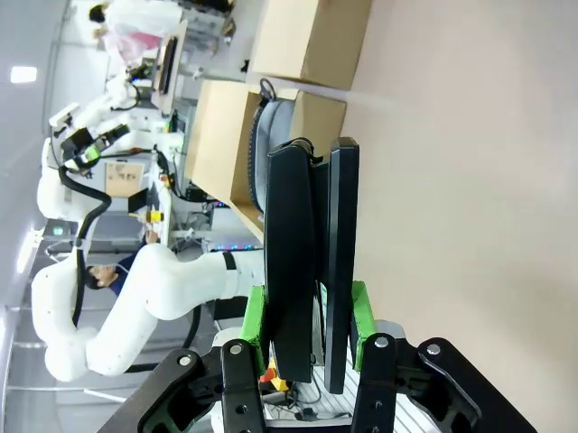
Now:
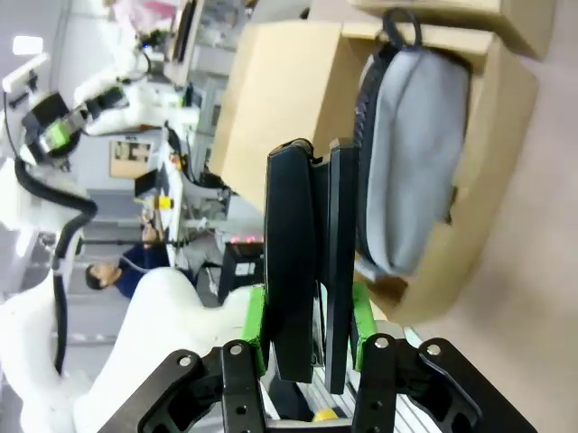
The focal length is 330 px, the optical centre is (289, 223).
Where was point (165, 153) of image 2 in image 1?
[155, 173]
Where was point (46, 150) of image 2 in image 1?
[85, 161]
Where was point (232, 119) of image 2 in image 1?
[197, 142]
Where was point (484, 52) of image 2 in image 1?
[295, 98]
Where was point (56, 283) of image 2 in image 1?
[78, 255]
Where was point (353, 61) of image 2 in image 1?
[258, 105]
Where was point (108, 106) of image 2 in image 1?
[119, 136]
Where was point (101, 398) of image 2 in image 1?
[109, 333]
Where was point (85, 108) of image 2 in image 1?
[104, 137]
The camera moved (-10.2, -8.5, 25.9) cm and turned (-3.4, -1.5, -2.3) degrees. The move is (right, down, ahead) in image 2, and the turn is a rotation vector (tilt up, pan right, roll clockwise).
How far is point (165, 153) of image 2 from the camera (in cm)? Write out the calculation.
Match in image 1: (155, 173)
Lens distortion: too large to triangulate
Estimated depth: about 234.9 cm
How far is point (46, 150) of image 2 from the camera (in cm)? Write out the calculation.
Match in image 1: (85, 161)
Lens distortion: too large to triangulate
Estimated depth: about 29.1 cm
